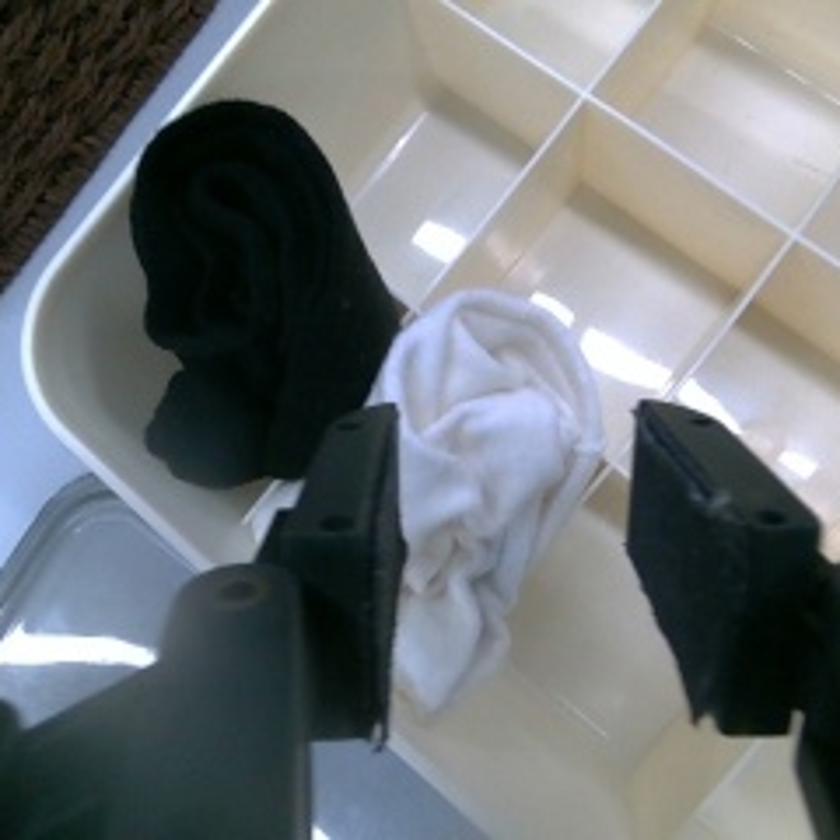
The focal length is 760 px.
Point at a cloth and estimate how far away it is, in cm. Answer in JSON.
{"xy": [274, 309], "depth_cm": 15.4}
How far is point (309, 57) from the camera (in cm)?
17.9
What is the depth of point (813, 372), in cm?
20.5
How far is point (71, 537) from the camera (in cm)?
23.4
